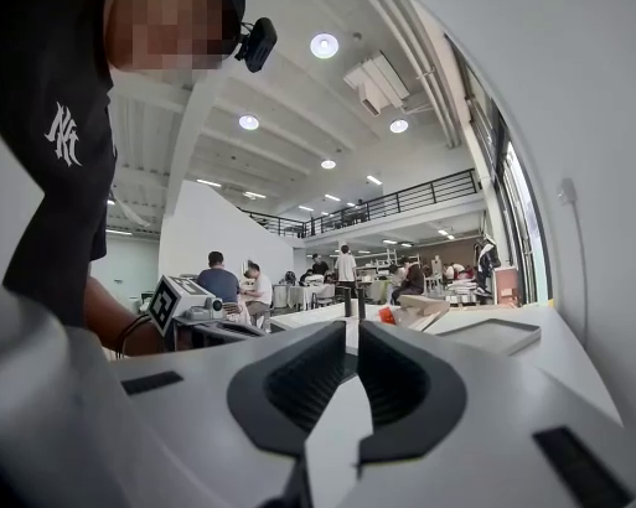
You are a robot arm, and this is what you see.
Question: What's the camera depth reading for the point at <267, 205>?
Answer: 7.84 meters.

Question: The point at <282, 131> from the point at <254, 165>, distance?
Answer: 1.99 meters.

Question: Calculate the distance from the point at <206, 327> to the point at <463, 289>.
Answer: 4.49 meters.

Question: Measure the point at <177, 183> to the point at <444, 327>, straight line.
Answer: 3.53 meters.

